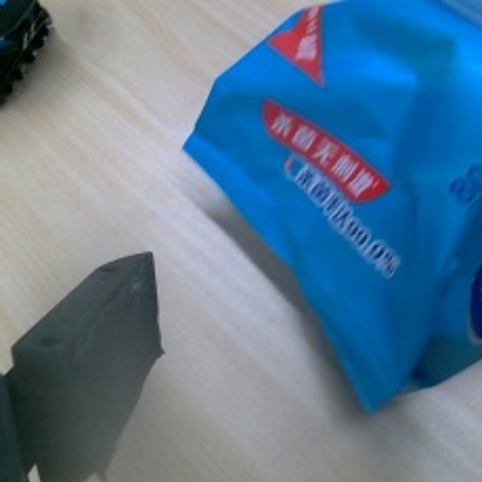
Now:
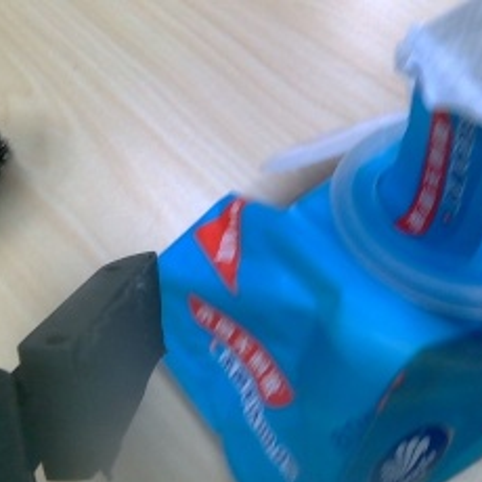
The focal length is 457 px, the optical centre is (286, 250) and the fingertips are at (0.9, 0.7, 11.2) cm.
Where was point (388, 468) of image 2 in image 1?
out of view
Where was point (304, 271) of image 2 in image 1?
[404, 41]
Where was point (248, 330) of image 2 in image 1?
[331, 133]
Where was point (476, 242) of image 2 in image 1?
out of view
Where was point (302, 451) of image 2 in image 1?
[405, 235]
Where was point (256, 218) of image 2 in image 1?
[341, 12]
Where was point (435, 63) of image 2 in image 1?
out of view
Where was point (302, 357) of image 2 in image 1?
[401, 139]
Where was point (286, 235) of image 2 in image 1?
[380, 12]
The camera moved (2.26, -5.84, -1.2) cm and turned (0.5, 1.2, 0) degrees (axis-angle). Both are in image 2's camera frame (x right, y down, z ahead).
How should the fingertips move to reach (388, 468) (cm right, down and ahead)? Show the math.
Same point in image 1: out of view, so can't triangulate
Depth by eye ≈ 13.8 cm
Right of the camera = (x - centre x) × depth / focal length = (388 - 286) × 13.8 / 457 = 3.1 cm
Down from the camera = (y - centre y) × depth / focal length = (468 - 250) × 13.8 / 457 = 6.6 cm
Offset = (right, down, depth) - fingertips = (3.1, 6.6, 13.8) - (0.9, 0.7, 11.2) = (2.2, 5.9, 2.6) cm
If I closed now, would that point be between the fingertips? no
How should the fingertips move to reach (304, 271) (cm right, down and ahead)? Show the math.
Same point in image 1: (404, 41)
Lens distortion: small
With the camera's turn undone = (404, 41) rotated by (-0.5, -1.2, 0) degrees = (393, 47)
Disparity in y = 47 - 271 = -224 px
Pixels from centre = 47 - 250 = -203 px
Depth = (focal length × move down - pixels from centre × move ahead) / disparity = (457 × (-5.84) - (-203) × (-1.2)) / (-224) = (-2668.88 - 243.6) / (-224) = -2912.48 / (-224) = 13.0 cm
Right of the camera = (x - centre x) × depth / focal length = (304 - 286) × 13.0 / 457 = 0.5 cm
Down from the camera = (y - centre y) × depth / focal length = (271 - 250) × 13.0 / 457 = 0.6 cm
Offset = (right, down, depth) - fingertips = (0.5, 0.6, 13.0) - (0.9, 0.7, 11.2) = (-0.4, -0.1, 1.8) cm
If I closed now, would that point be between the fingertips? no
